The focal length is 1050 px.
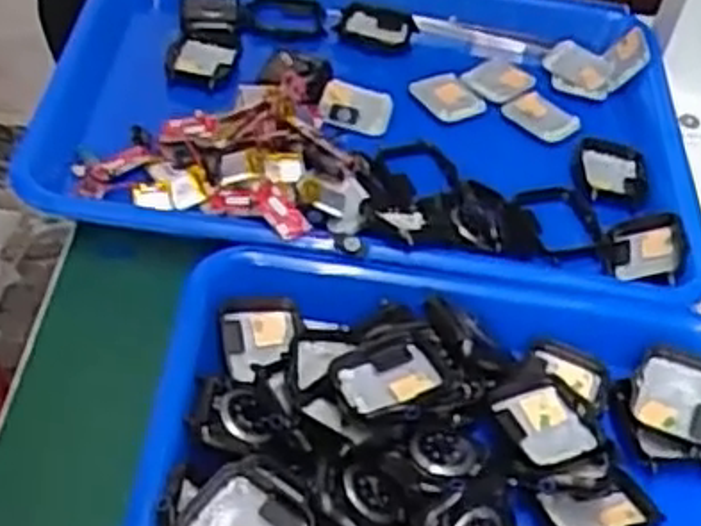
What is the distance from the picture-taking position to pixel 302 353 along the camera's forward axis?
42.5 cm

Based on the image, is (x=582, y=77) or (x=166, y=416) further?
(x=582, y=77)

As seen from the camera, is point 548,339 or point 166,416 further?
point 548,339

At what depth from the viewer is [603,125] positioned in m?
0.595

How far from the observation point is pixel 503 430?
432 mm

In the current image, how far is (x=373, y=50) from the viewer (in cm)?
62.7

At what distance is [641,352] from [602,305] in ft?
0.087

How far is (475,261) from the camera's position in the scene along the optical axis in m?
0.475

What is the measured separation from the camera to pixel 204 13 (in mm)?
614

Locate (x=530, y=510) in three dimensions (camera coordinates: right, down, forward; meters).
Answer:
(0.070, 0.096, 0.414)

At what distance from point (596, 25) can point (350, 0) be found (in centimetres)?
15.1

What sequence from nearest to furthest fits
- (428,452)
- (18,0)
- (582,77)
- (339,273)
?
1. (428,452)
2. (339,273)
3. (582,77)
4. (18,0)

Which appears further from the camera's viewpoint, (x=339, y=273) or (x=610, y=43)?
(x=610, y=43)

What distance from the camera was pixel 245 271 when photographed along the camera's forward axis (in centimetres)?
45.7

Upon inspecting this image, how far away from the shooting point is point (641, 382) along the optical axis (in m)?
0.455

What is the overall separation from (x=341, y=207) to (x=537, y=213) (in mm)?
106

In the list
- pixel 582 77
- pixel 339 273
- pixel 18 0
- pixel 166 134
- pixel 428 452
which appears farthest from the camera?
pixel 18 0

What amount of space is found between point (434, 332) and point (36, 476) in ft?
0.681

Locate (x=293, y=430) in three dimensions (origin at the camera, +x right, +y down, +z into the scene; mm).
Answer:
(-22, 64, 400)

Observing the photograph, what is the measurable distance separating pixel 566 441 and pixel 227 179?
193 mm

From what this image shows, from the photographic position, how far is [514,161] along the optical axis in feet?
1.874

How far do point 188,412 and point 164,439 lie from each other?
0.016m

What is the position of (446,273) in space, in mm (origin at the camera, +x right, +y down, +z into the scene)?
(42, 5, 466)
